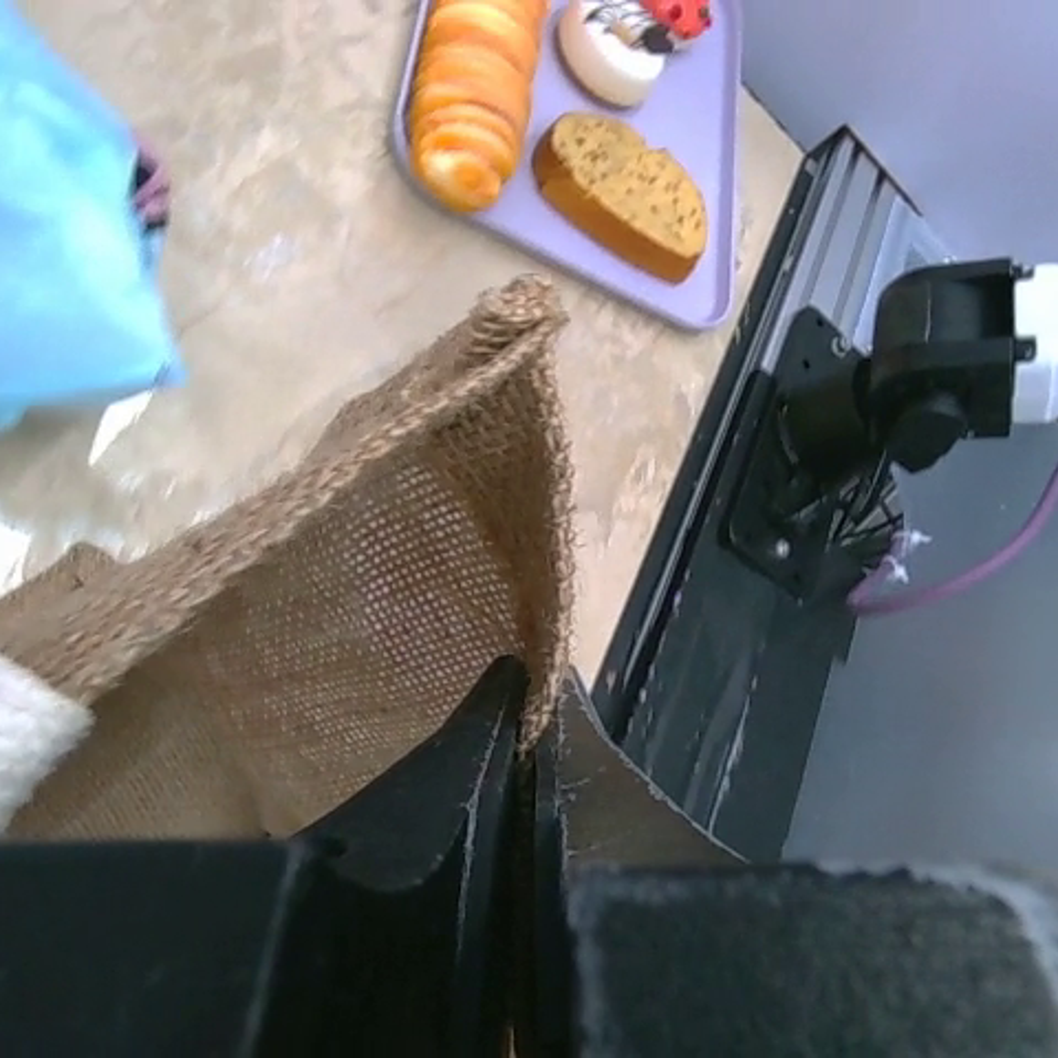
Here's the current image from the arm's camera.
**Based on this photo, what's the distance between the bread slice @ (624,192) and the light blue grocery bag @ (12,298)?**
Approximately 32.9cm.

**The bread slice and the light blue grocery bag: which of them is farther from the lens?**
The bread slice.

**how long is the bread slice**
Approximately 10.8cm.

